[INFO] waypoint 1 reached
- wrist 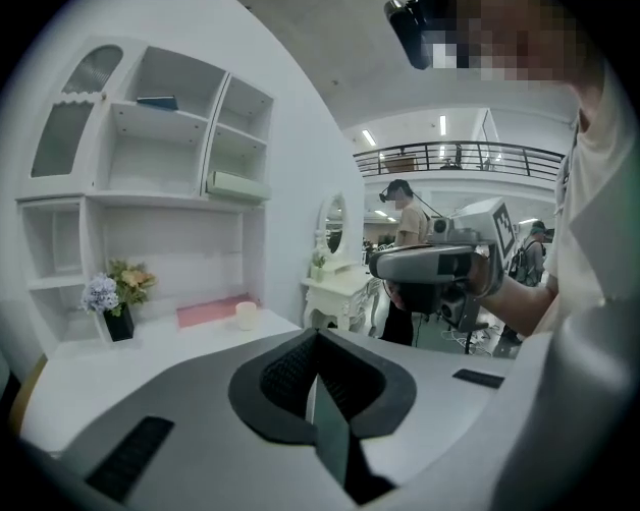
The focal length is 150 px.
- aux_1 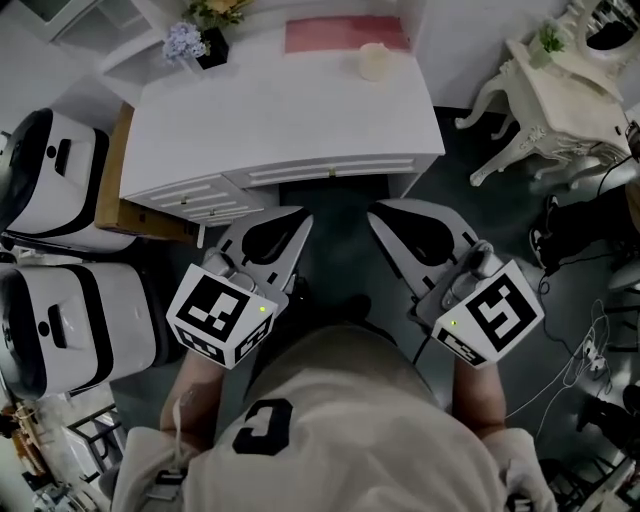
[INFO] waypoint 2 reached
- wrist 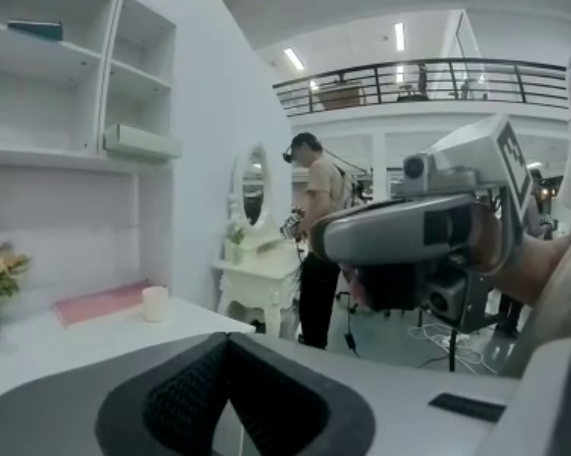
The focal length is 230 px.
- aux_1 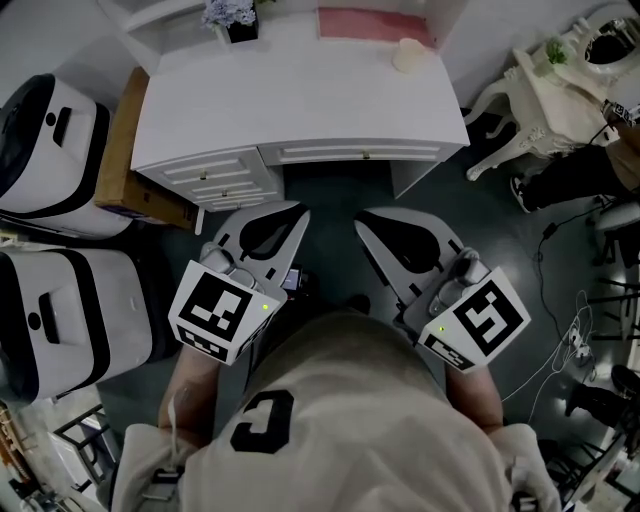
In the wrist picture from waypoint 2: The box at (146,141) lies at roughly 2 ft from the camera.
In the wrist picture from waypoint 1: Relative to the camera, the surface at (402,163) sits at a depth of 11 ft.
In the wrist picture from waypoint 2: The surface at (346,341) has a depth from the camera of 6 ft.
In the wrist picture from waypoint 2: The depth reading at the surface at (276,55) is 14 ft.
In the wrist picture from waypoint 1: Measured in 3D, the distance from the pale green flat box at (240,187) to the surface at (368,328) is 7 ft.
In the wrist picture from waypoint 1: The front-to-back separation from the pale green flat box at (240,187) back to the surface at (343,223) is 4 ft.
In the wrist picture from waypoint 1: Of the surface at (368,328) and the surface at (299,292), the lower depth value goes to the surface at (299,292).
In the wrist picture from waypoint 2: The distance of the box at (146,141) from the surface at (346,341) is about 7 ft.
